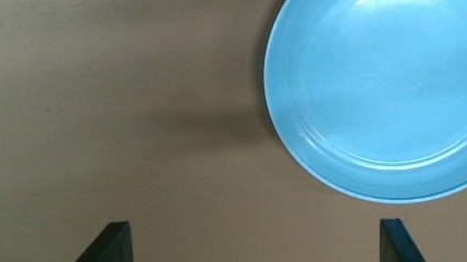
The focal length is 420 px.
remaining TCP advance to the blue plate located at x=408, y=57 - 14 centimeters.
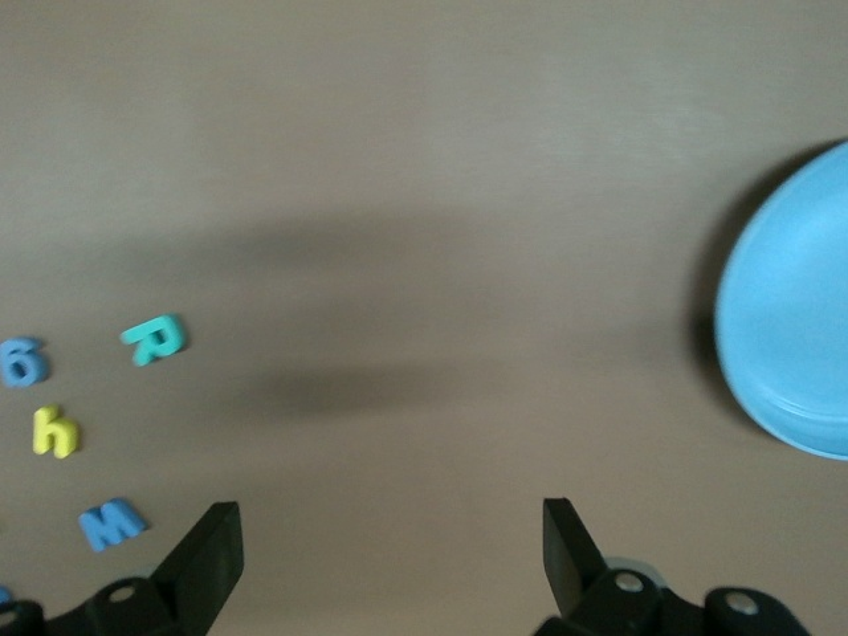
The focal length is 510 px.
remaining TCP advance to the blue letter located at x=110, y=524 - 19 centimeters.
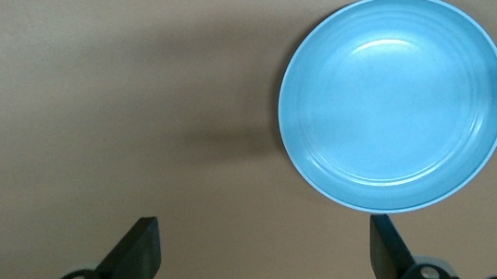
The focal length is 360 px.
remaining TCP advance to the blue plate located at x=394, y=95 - 16 centimeters.
